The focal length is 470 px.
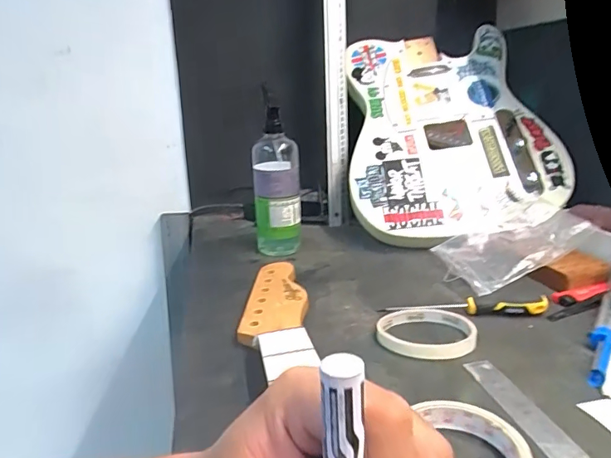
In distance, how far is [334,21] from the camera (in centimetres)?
77.4

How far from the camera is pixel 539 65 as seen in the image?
88.6 cm

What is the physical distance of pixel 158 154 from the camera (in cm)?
93.9

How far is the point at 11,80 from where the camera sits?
0.912 meters

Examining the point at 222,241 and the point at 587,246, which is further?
the point at 222,241

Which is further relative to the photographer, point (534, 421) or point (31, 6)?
point (31, 6)

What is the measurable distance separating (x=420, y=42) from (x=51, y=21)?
614 millimetres

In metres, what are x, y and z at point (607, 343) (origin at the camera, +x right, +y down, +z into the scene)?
(0.270, 0.102, 0.425)

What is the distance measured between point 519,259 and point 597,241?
0.091 metres

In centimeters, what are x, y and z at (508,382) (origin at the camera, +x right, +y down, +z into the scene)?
(17.1, 12.9, 40.0)

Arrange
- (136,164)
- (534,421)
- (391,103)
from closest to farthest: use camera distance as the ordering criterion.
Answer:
(534,421), (391,103), (136,164)

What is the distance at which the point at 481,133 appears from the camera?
2.405ft

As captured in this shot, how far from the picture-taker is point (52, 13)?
0.708 meters

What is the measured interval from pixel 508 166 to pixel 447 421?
46.5 cm

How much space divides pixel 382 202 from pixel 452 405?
15.41 inches

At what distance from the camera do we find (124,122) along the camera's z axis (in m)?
0.921

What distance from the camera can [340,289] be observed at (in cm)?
57.3

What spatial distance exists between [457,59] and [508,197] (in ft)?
0.905

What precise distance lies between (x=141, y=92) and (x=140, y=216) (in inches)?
12.03

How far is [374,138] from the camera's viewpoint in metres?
0.747

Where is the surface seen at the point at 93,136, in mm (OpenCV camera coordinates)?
(-428, -187, 958)

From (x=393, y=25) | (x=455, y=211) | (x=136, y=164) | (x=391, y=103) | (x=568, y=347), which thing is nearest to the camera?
(x=568, y=347)

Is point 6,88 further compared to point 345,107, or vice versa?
point 6,88
